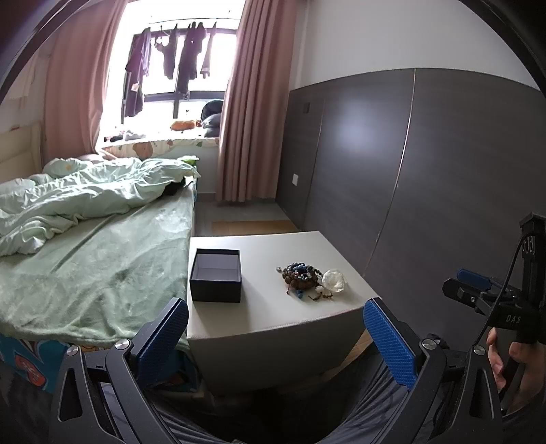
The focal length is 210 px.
Measured from the camera, the spot at x=102, y=196 is 24.6 inches away.
The camera depth at the spot at x=200, y=282 is 14.5 inches.
The spot at x=302, y=211 appears at a camera distance of 63.2 inches.
Weighing the spot at x=297, y=167 against the spot at x=333, y=132 for camera distance, the nearer is the spot at x=333, y=132.
Looking through the camera, the spot at x=252, y=109 is about 60.8 inches away.
Looking through the camera, the spot at x=272, y=293 is about 17.6 inches away.
The 3D distance between the spot at x=302, y=211 and the spot at x=252, y=109 comes to 38.4 inches.
Measured in 3D, the distance from the spot at x=333, y=132 to the spot at x=102, y=196 is 49.3 inches.
